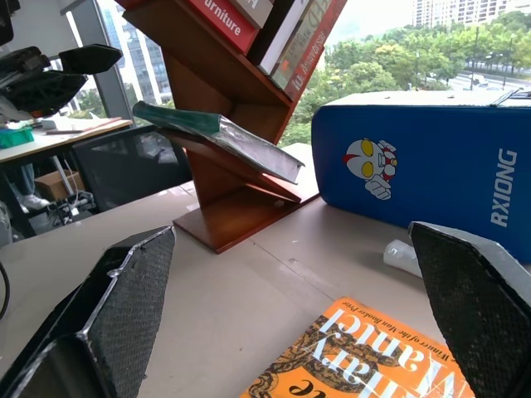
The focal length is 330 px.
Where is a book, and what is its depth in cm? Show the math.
Pixel: (241, 141)
Endpoints: (215, 143), (226, 118)
Apparent size = sqrt((226 - 215)^2 + (143 - 118)^2) = 27 px
Physical size: about 3.2 cm
Depth = focal length * physical size / apparent size = 330 * 3.2 / 27 = 39.1 cm
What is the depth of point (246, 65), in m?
0.451
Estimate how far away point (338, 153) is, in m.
0.477
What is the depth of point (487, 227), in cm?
34.7
